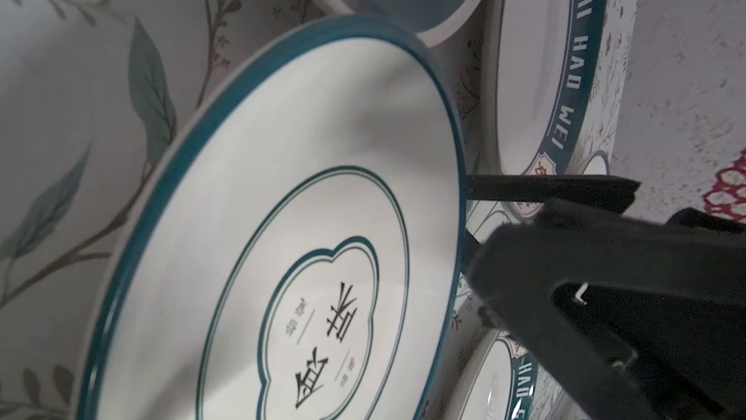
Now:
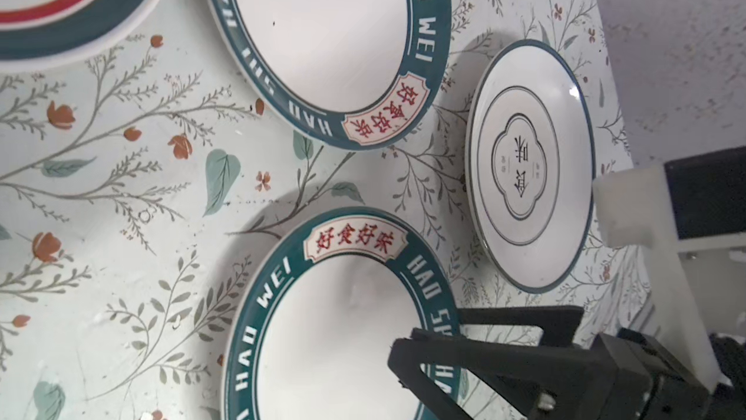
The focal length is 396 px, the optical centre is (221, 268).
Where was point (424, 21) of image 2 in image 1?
[565, 109]
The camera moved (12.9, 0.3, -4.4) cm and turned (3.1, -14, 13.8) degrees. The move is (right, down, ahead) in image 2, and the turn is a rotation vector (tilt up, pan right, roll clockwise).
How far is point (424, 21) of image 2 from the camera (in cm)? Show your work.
Same point in image 1: (565, 109)
Lens distortion: small, but non-square pixels can throw off triangulation
Depth ~ 25.6 cm
